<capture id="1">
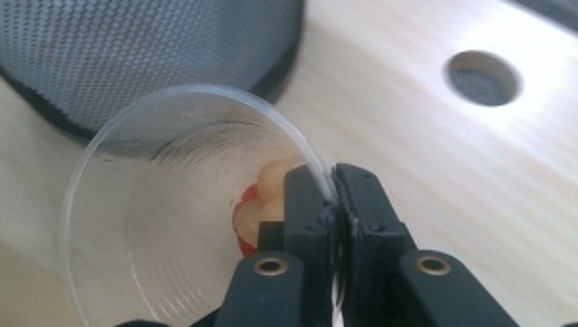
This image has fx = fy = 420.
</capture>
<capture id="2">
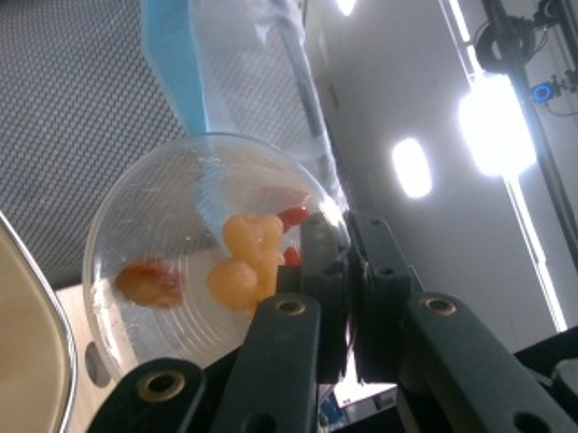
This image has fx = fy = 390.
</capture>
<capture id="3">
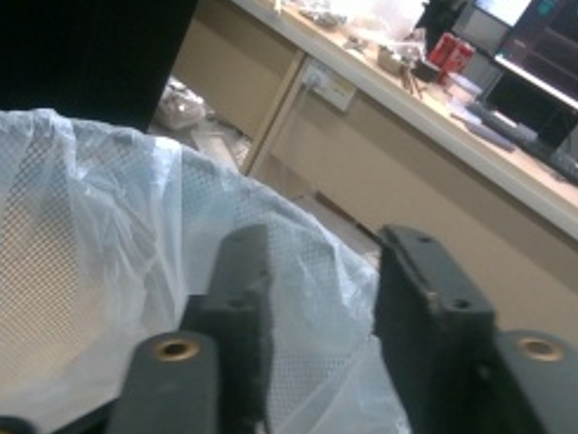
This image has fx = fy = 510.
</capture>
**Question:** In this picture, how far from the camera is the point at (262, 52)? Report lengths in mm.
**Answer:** About 1548 mm

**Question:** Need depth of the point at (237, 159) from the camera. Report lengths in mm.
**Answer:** About 1641 mm

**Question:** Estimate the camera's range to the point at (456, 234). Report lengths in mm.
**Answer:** About 1425 mm

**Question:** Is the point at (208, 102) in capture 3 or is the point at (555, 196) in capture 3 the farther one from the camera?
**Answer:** The point at (208, 102) in capture 3

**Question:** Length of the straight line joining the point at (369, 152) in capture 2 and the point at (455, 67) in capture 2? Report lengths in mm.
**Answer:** About 971 mm

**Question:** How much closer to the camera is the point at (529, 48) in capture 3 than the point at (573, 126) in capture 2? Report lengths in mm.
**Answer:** 1145 mm

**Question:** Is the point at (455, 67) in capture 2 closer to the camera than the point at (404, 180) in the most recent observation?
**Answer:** Nope

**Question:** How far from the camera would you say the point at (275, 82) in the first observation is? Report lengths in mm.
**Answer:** About 260 mm

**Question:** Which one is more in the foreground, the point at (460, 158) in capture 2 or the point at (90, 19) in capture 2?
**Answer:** The point at (90, 19) in capture 2

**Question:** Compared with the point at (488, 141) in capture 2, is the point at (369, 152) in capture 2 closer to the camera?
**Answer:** Nope

